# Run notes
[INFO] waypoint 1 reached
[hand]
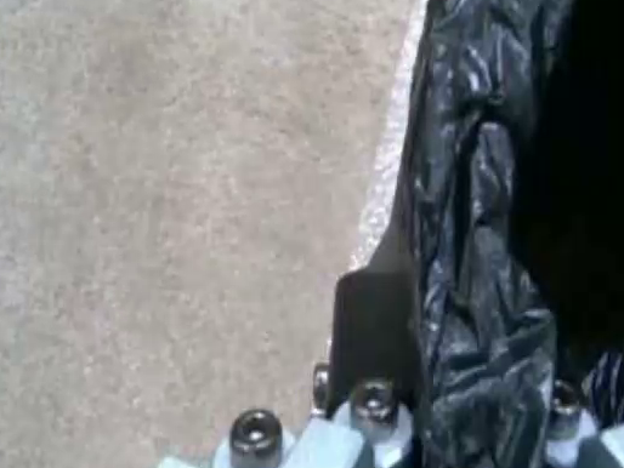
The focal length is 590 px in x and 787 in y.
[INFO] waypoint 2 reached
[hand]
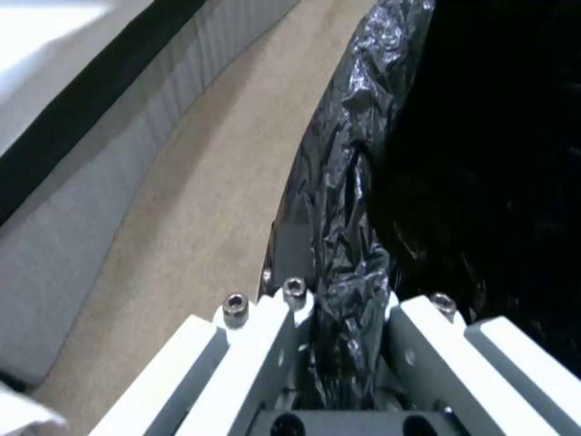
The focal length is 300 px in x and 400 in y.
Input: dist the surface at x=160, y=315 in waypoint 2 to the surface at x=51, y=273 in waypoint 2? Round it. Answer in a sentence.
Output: The direct distance between the surface at x=160, y=315 in waypoint 2 and the surface at x=51, y=273 in waypoint 2 works out to 0.16 m.
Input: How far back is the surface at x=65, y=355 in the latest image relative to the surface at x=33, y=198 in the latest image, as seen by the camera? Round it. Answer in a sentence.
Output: The depth gap between the surface at x=33, y=198 in the latest image and the farther surface at x=65, y=355 in the latest image is 0.08 m.
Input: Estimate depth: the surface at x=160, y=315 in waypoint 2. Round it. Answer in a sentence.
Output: Along the camera's viewing axis, the surface at x=160, y=315 in waypoint 2 is 0.51 m out.
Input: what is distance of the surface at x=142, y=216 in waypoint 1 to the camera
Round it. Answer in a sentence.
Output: The surface at x=142, y=216 in waypoint 1 sits 0.36 m from the camera.
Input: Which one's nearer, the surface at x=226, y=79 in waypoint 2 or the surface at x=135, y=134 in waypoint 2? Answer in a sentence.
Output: Between the surface at x=135, y=134 in waypoint 2 and the surface at x=226, y=79 in waypoint 2, the nearer to the camera turns out to be the surface at x=135, y=134 in waypoint 2.
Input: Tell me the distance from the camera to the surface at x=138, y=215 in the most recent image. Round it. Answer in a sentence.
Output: The camera sees the surface at x=138, y=215 in the most recent image at a depth of 0.60 m.
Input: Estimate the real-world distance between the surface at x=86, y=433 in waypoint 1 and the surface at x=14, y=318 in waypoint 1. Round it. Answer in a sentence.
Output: The actual distance between the surface at x=86, y=433 in waypoint 1 and the surface at x=14, y=318 in waypoint 1 is close to 0.06 m.
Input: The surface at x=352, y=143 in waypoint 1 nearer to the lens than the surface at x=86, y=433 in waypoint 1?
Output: no
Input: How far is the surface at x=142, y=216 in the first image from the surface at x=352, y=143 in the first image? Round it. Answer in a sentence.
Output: Taking depth into account, the surface at x=142, y=216 in the first image and the surface at x=352, y=143 in the first image are 0.13 m apart.
